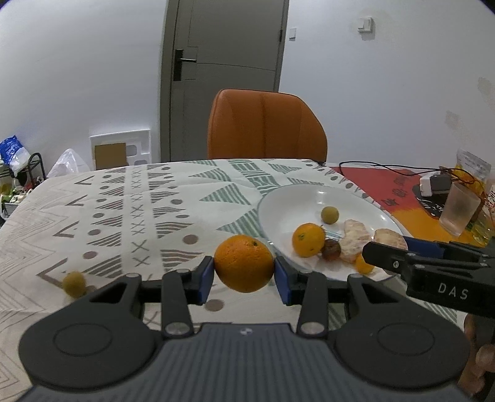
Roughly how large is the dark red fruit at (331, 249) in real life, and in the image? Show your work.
Physical size ≈ 2.6 cm
Edge pixels: (331, 238), (331, 261)
Size in the image = 261 - 238 = 23 px
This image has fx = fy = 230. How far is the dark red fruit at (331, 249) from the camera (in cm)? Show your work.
Distance = focal length * physical size / size in the image = 230 * 2.6 / 23 = 26.0 cm
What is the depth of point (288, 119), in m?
0.805
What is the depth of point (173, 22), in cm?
111.6
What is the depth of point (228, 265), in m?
0.139
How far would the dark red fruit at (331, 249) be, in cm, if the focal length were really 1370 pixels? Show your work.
Distance = focal length * physical size / size in the image = 1370 * 2.6 / 23 = 154.9 cm
